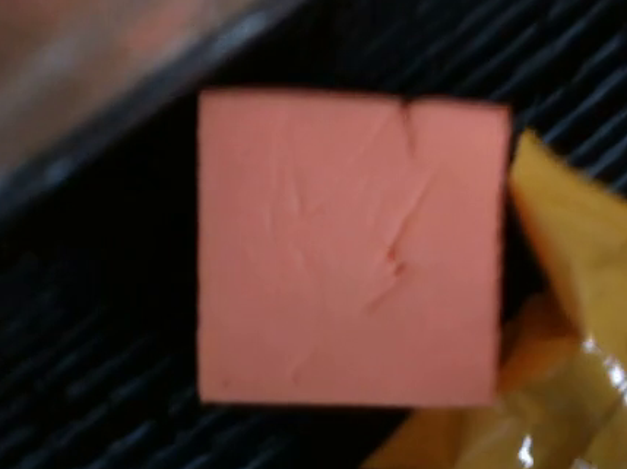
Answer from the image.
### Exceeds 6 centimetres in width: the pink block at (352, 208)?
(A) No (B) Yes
A

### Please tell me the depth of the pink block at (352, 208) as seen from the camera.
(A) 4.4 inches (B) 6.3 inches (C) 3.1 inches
A

